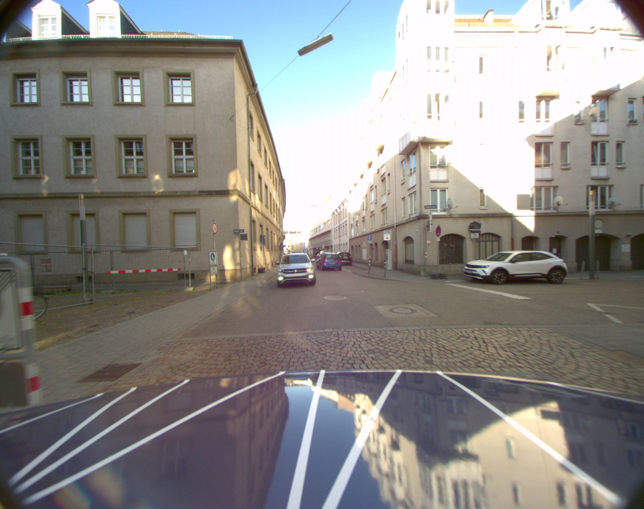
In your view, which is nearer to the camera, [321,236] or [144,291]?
[144,291]

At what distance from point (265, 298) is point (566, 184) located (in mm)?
18545

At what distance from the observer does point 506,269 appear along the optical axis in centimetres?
1037

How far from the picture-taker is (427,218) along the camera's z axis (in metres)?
13.3

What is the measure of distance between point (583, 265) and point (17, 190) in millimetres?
33721

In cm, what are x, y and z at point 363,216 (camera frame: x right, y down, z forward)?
(483, -488, 2695)

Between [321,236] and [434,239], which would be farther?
[321,236]

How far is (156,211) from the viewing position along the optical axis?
12804 mm

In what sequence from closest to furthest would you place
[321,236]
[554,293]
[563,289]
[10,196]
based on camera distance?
[554,293]
[563,289]
[10,196]
[321,236]

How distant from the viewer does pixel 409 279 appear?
13.4m

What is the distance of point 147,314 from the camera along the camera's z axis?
6.69 m

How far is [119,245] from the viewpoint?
12.8 meters

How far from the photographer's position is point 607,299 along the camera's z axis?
7.49 meters

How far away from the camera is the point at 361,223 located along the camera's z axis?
27671 millimetres

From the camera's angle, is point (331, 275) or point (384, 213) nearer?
point (331, 275)

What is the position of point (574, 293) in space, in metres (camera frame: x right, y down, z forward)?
(9.70, 1.40, 8.75)

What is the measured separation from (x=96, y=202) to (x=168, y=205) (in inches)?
156

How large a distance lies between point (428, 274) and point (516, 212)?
6.50 metres

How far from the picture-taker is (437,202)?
13550 mm

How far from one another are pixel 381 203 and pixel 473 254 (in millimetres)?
9300

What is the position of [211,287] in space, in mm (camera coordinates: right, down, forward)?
(-5792, 1592, 11665)

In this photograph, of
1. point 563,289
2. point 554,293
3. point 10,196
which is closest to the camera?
point 554,293

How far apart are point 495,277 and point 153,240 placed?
1784 centimetres
